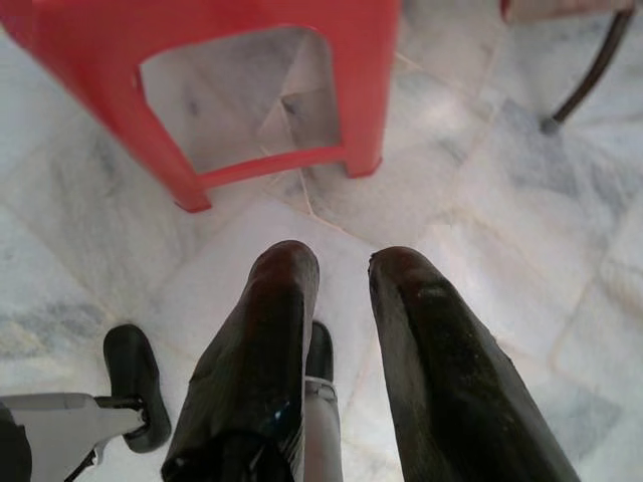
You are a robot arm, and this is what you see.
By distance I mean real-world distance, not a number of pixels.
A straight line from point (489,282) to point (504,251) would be 59 millimeters long.
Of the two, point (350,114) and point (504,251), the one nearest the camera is point (350,114).
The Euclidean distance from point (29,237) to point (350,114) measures 583 millimeters.
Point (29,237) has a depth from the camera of 681 millimeters.
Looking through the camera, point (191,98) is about 700 millimeters away.
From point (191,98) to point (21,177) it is 317 millimeters.
